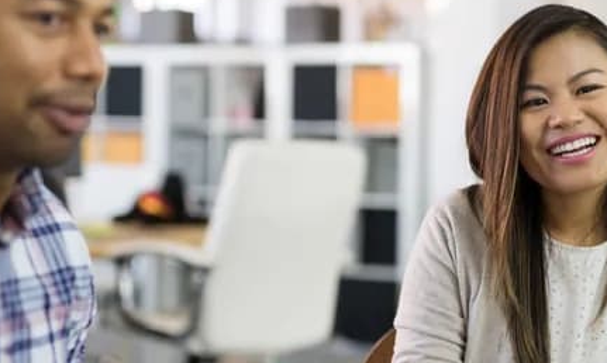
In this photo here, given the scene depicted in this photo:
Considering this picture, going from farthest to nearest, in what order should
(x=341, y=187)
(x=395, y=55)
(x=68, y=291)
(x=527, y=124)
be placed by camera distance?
1. (x=395, y=55)
2. (x=341, y=187)
3. (x=527, y=124)
4. (x=68, y=291)

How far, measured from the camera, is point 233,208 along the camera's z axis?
3.30 metres

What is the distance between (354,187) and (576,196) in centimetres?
218

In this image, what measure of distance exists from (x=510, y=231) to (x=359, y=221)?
5.00 metres

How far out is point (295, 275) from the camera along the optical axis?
3500 millimetres

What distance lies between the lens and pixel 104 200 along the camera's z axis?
699 centimetres

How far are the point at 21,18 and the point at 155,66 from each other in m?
6.12

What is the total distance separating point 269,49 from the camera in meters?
6.61

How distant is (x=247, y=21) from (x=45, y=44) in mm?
9993

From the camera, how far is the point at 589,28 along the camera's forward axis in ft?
4.61

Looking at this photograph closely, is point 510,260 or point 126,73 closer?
point 510,260

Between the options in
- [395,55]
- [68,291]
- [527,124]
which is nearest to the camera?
[68,291]

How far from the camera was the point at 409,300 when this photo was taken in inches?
56.8

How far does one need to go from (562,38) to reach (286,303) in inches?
87.4

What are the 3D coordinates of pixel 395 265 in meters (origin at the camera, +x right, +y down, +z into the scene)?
(0.50, 0.46, 6.34)

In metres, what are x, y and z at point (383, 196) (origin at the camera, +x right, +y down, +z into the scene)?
(0.44, 0.08, 6.36)

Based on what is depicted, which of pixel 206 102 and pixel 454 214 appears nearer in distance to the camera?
pixel 454 214

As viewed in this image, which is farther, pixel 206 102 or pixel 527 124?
pixel 206 102

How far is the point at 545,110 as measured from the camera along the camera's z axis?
4.52 ft

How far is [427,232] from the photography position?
4.81 feet

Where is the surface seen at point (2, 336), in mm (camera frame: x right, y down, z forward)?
(-202, 105, 798)

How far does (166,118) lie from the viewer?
6.88 metres

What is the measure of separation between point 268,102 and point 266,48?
299mm
